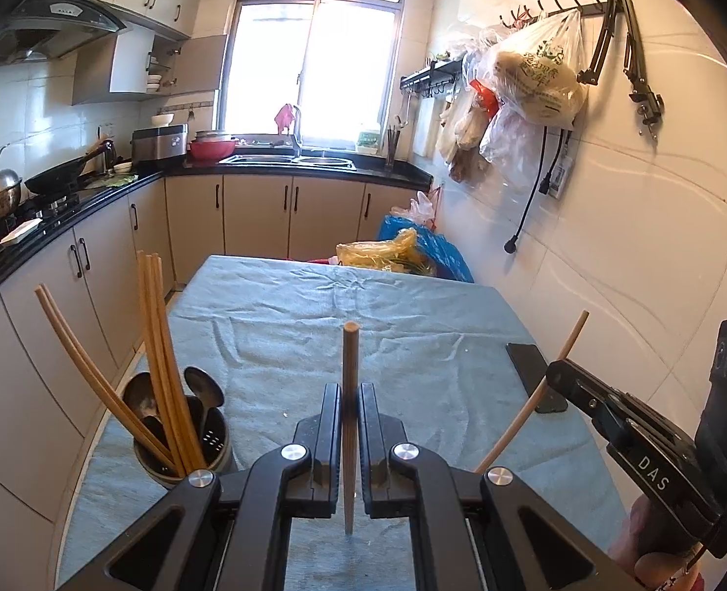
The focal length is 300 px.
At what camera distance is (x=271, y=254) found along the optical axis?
1.62m

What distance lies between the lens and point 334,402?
0.10 metres

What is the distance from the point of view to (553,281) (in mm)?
637

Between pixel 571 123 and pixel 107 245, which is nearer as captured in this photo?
pixel 571 123

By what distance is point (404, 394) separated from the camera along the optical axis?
1.290 ft

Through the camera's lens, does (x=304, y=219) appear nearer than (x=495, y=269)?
No

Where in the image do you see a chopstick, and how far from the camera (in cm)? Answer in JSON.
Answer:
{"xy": [351, 377], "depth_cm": 10.7}

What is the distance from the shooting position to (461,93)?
3.241ft

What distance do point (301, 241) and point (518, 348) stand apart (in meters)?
1.31

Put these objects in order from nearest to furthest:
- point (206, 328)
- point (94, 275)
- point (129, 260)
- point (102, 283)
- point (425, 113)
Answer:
1. point (206, 328)
2. point (94, 275)
3. point (102, 283)
4. point (129, 260)
5. point (425, 113)

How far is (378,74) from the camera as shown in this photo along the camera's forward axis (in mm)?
1652

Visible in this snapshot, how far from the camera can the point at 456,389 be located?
1.365ft

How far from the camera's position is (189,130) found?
1.59 m

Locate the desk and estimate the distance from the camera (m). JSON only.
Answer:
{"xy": [401, 309], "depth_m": 0.573}

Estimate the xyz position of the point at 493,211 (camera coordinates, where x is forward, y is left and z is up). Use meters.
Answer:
(0.923, -0.436, 0.288)

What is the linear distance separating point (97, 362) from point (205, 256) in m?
0.90

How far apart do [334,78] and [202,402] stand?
212.1cm

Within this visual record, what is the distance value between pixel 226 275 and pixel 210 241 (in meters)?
1.16

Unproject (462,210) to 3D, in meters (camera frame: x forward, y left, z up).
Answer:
(1.140, -0.401, 0.345)
